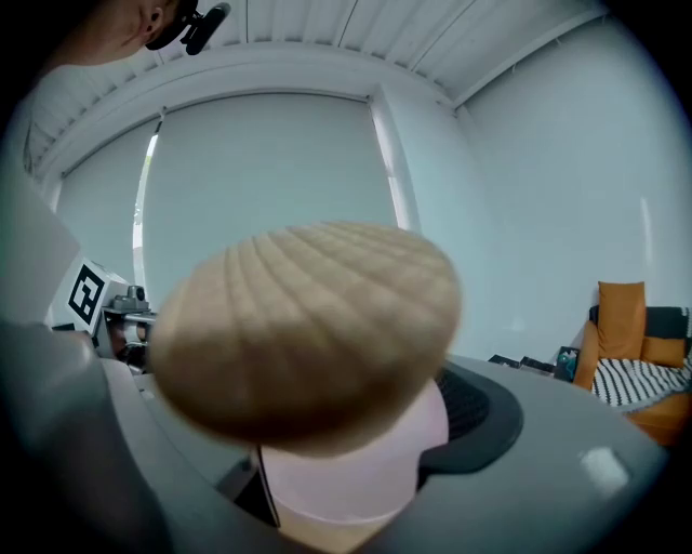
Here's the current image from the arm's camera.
What distance separates the point at (402, 206) from the camera? I need it in millimetres. Leave out the unit.

1001

The point at (450, 137) or the point at (276, 132), farther from camera?

point at (450, 137)

In the actual world, the point at (450, 137) is how far from the point at (325, 127)? I need it in millimetres. Leave out the unit.

1108

How much distance lies between the point at (402, 206) and the point at (344, 201), point to point? I need it in millimetres. Leave out the unit.

387

Between the point at (276, 132) and the point at (357, 159), how far is it? I need it in millimetres. Leave out the unit.

583

I'd like the distance from the camera to the point at (344, 201). I need it in millimetres. Leave out the unit.

946

At what distance from the camera does the point at (357, 159) appear? I need it in millimetres. Leave out the unit.

984

